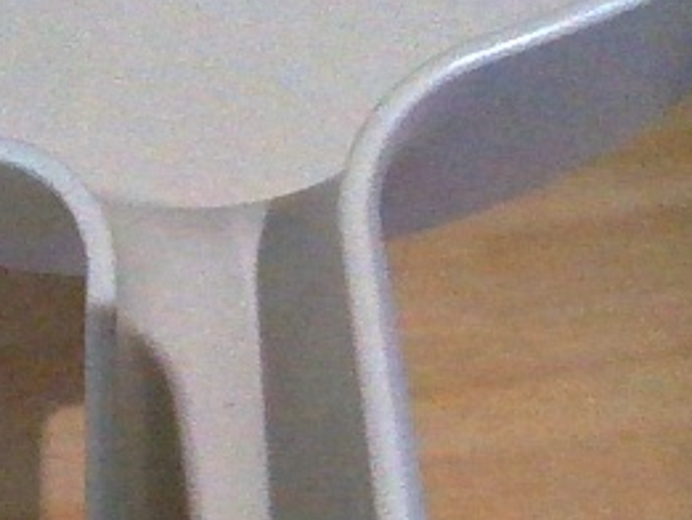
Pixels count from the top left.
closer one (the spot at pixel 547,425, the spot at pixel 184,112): the spot at pixel 184,112
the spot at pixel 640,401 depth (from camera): 40.4 cm
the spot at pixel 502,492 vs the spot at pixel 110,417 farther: the spot at pixel 502,492
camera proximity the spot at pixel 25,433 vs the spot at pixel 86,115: the spot at pixel 86,115
